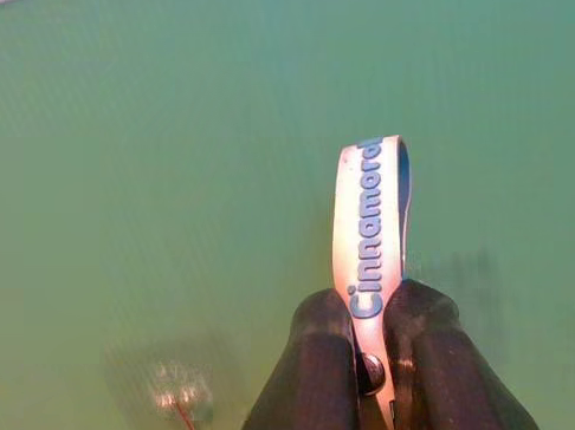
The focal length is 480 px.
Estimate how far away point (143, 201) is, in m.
0.152
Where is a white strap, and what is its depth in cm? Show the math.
Position in the image: (372, 197)
Endpoints: (335, 286), (394, 290)
Apparent size = √((394 − 335)² + (290 − 286)²) = 59 px
Real size ≈ 1.2 cm
Depth = focal length × real size / apparent size = 480 × 1.2 / 59 = 9.8 cm
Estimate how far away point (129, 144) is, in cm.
14.4
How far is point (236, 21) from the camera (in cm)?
13.0
